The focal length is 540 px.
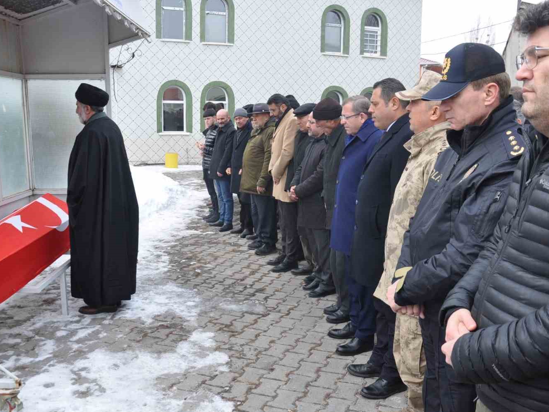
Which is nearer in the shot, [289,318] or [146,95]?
[289,318]

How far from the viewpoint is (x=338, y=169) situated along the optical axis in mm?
4906

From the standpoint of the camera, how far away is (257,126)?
812cm

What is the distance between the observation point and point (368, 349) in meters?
4.33

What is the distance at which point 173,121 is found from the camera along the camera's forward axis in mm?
20287

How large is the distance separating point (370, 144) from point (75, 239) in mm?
2823

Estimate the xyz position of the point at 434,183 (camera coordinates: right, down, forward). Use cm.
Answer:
(78, -11, 263)

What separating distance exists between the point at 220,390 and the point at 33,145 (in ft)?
13.8

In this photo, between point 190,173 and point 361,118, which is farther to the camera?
point 190,173

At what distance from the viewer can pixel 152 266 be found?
6822 millimetres

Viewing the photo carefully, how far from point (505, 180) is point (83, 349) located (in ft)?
11.4

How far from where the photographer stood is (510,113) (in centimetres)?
238

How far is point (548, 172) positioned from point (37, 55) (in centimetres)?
603

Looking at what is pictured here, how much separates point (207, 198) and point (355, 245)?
904 cm

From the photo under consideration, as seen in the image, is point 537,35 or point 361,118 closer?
point 537,35

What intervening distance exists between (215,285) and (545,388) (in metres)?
4.82

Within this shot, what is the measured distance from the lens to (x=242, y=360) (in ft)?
13.6

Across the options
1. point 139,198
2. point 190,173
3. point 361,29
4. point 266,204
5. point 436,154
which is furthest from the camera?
point 361,29

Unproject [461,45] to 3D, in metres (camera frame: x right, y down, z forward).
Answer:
(0.84, -0.72, 2.42)

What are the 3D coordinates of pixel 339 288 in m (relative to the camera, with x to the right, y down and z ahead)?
(0.59, 0.75, 4.92)

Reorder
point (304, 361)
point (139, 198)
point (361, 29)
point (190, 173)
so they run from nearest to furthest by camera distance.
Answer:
point (304, 361), point (139, 198), point (190, 173), point (361, 29)

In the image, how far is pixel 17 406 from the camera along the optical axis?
332cm

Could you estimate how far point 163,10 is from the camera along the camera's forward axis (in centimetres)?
1944
